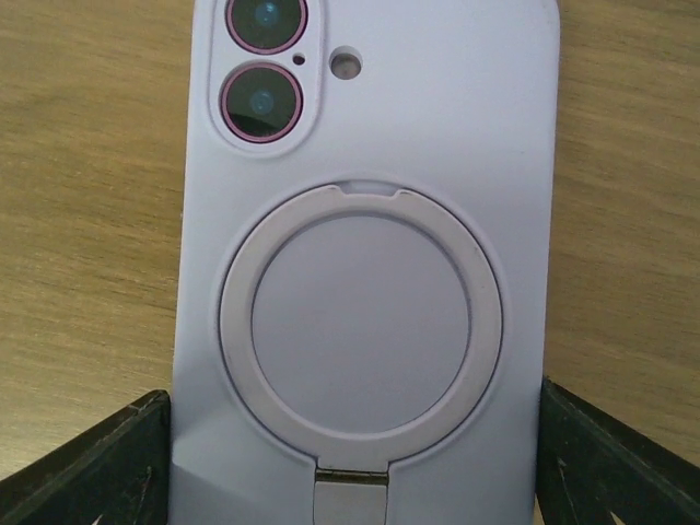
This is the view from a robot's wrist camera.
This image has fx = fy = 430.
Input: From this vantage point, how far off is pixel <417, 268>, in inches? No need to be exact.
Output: About 3 inches.
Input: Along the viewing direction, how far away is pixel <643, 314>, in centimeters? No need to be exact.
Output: About 10 centimeters.
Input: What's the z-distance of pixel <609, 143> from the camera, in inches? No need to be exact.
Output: About 4 inches.
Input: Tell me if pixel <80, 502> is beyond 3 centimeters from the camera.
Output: Yes.
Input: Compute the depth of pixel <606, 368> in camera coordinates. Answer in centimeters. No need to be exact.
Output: About 10 centimeters.
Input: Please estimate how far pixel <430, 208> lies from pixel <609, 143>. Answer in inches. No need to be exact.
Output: About 2 inches.
